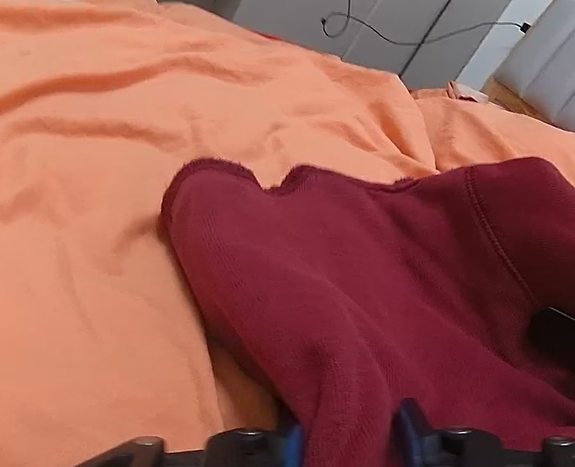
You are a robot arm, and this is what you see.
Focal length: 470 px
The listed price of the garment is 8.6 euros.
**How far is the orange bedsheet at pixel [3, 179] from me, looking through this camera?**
The camera is 7.7 inches from the orange bedsheet at pixel [3, 179].

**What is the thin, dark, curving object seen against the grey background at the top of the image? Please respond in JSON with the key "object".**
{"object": "cable"}

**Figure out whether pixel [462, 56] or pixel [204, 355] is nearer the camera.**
It looks like pixel [204, 355] is nearer.

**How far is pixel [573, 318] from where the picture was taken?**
Roughly 6.8 inches.

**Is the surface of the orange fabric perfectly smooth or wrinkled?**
Wrinkled

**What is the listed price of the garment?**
8.6 euros

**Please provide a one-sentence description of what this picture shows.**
A dark red fabric item with a visible seam lies on a rumpled orange cloth, with parts of a black gripper at the edge of the view and a thin cable in the background.

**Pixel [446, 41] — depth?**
70.2 inches.

